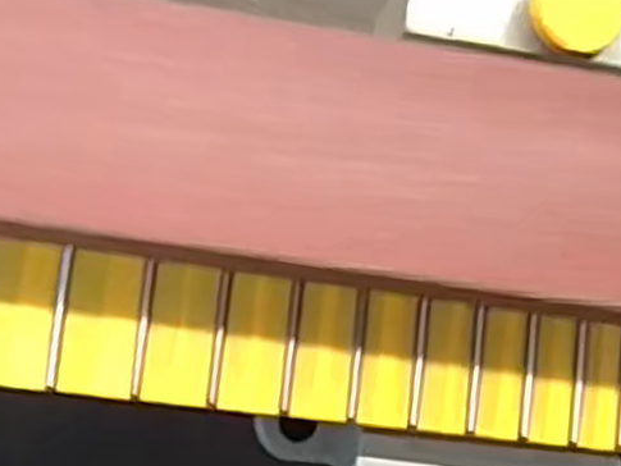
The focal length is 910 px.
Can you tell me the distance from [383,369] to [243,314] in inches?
1.36

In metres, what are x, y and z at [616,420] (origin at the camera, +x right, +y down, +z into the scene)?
(0.073, 0.044, 0.211)

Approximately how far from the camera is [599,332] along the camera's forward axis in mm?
212

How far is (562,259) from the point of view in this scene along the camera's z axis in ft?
0.613

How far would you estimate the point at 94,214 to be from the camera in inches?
7.47

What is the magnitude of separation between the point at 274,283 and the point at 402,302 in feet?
0.098

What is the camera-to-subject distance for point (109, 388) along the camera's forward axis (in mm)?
203

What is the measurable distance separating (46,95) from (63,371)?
0.198 feet

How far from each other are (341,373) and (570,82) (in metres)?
0.082

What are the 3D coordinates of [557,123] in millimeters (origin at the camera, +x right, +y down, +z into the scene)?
(53, -23, 191)

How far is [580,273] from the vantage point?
0.611ft

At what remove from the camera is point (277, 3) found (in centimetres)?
28.3

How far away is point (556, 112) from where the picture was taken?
0.192 metres

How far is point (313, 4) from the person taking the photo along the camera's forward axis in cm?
28.3

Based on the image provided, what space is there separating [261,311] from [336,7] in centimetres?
11.8

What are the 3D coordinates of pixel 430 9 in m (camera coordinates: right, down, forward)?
(0.031, -0.058, 0.234)

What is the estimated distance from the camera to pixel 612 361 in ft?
0.694
